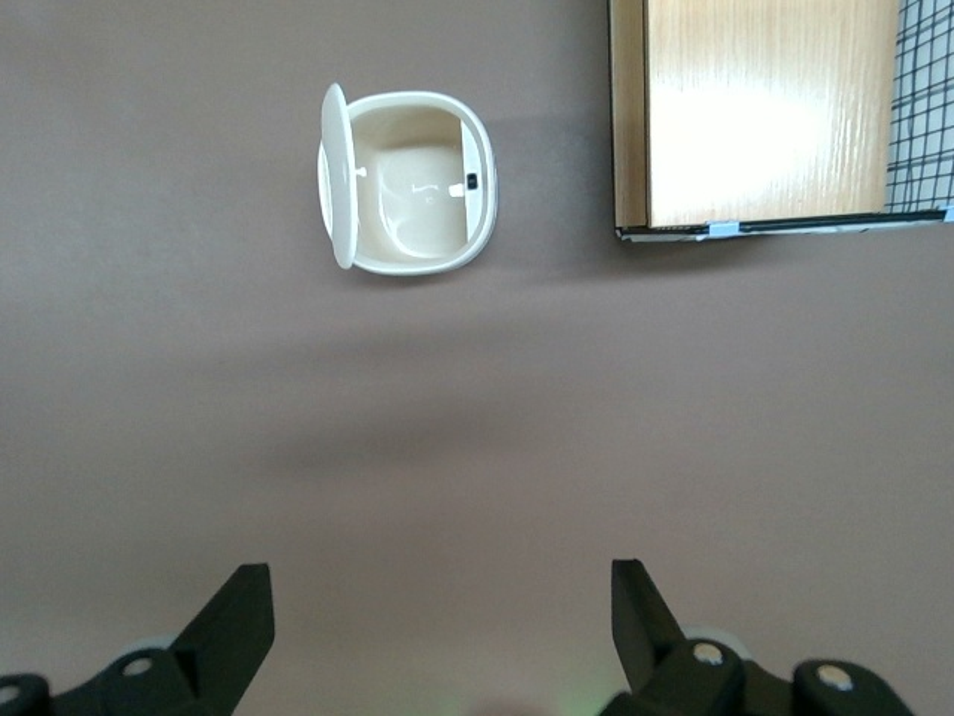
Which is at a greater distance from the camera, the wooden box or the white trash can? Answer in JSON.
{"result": "white trash can"}
